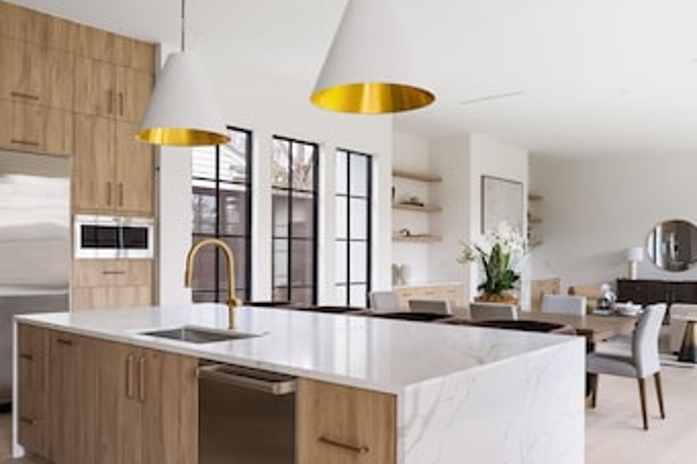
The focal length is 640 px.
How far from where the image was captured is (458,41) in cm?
511

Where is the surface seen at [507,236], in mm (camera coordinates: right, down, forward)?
(1214, 36, 4876)

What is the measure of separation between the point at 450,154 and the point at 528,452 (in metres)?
7.13

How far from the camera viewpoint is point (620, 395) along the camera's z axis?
4935 mm

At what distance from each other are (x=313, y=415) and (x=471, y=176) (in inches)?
285

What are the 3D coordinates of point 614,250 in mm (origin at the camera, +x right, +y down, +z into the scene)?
(4458, 318, 10713)

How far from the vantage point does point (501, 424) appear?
204 cm

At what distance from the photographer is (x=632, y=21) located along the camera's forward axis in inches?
181

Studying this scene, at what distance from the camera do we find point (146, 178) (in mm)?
5191

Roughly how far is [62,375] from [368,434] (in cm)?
187

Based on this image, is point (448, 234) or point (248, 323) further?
point (448, 234)

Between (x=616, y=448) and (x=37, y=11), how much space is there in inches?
186

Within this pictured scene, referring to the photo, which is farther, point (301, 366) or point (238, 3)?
point (238, 3)

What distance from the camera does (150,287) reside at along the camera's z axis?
5.18m

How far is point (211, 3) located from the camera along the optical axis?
14.4 feet

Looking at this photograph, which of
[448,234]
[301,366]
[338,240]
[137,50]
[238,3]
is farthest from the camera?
[448,234]

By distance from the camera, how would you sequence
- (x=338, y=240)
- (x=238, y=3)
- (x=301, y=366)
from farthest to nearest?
1. (x=338, y=240)
2. (x=238, y=3)
3. (x=301, y=366)

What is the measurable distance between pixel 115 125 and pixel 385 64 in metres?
3.41

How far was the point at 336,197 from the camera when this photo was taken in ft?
22.8

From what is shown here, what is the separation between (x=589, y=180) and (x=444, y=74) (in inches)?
236

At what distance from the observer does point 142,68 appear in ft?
17.1

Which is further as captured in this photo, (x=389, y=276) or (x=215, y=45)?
(x=389, y=276)

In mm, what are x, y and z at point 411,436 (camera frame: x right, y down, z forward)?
(168, 542, 1676)
